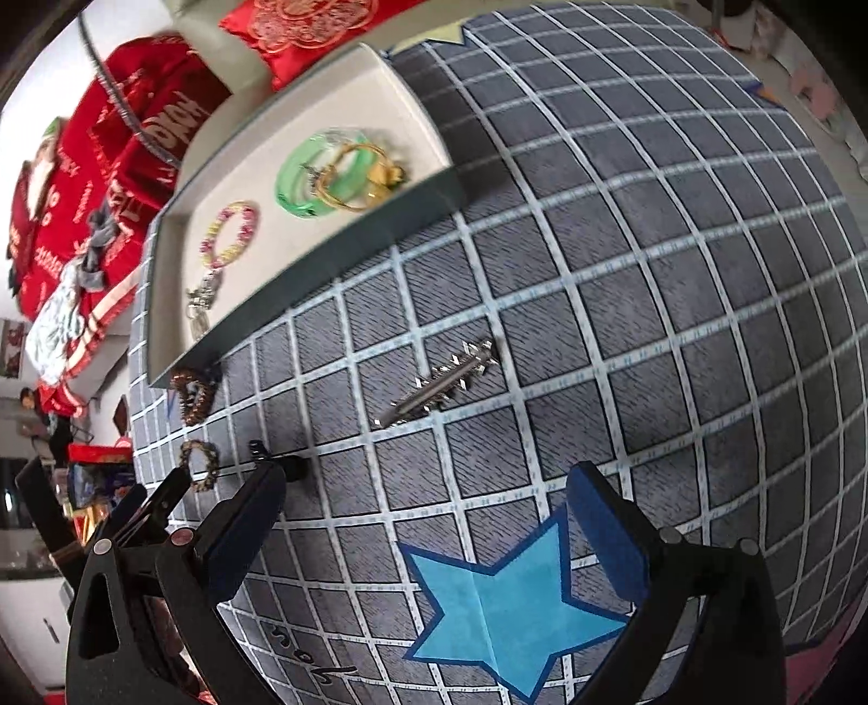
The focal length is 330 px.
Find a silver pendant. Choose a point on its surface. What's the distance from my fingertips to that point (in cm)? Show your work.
Where the fingertips would meet: at (427, 462), depth ≈ 12.9 cm
Silver pendant: at (438, 388), depth ≈ 15.7 cm
Ahead = object depth - fingertip depth = 15.7 - 12.9 = 2.8 cm
Right of the fingertips ≈ 0.5 cm
Down from the fingertips ≈ -2.8 cm
Distance = √(ahead² + right² + down²) = √(2.8² + 0.5² + (-2.8)²) = 4.0 cm
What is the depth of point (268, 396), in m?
0.199
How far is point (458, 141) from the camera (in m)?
0.169
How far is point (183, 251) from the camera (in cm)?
27.3
